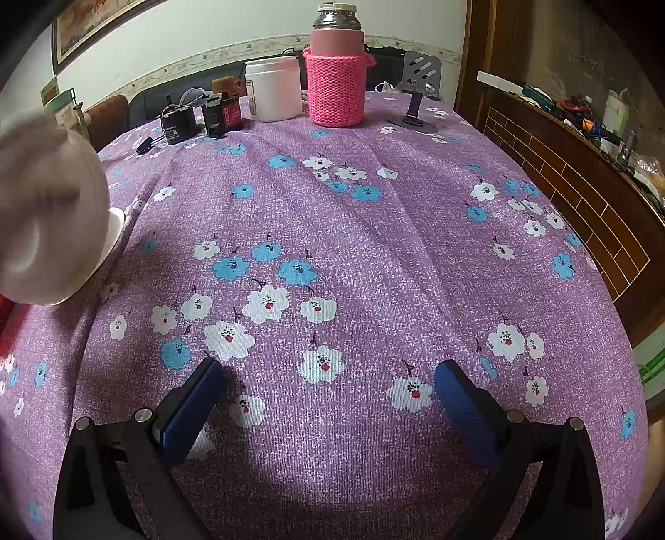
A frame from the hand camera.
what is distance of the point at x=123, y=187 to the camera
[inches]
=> 9.2 inches, roughly.
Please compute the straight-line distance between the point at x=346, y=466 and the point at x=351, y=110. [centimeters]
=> approx 36.2 centimeters
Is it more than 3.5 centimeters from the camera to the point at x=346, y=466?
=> yes
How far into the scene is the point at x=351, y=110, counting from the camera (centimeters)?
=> 27.7 centimeters or so.
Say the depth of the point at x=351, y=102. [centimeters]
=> The camera is 26.7 centimeters from the point at x=351, y=102.
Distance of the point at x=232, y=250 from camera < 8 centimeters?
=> no
